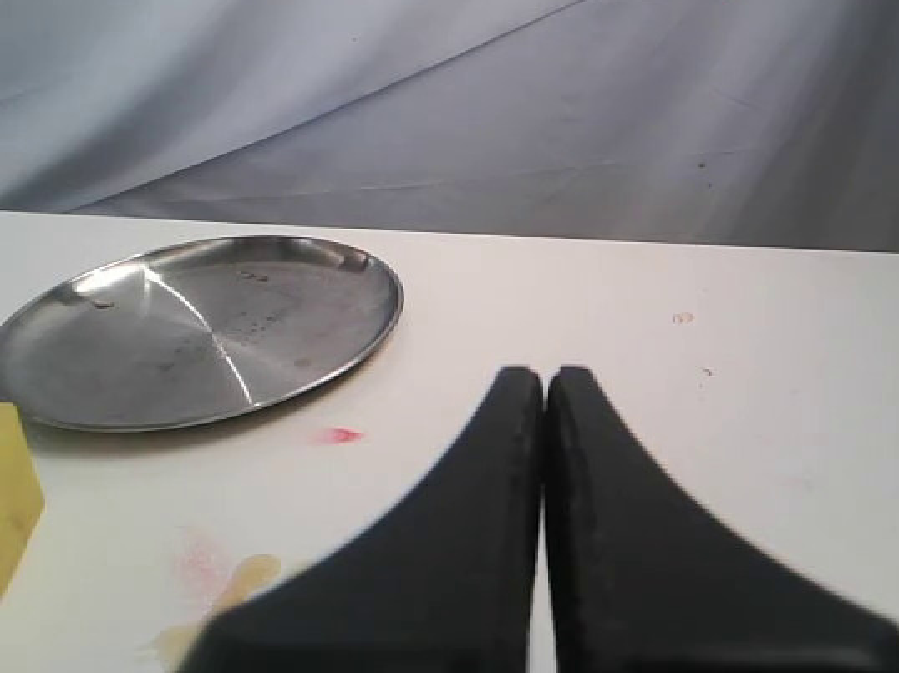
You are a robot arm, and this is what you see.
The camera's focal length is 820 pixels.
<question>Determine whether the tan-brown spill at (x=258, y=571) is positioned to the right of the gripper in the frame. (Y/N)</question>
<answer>N</answer>
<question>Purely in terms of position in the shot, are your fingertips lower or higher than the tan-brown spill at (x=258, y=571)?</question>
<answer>In the shot, the fingertips appear higher than the tan-brown spill at (x=258, y=571).</answer>
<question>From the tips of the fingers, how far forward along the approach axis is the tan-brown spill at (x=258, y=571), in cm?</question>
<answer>The tan-brown spill at (x=258, y=571): 20.4 centimeters.</answer>
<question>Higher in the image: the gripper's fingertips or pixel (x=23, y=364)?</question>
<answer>Pixel (x=23, y=364) is higher in the image.</answer>
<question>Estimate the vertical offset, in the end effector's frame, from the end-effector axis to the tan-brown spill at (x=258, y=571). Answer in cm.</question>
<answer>You'd move 20.2 centimeters down.</answer>
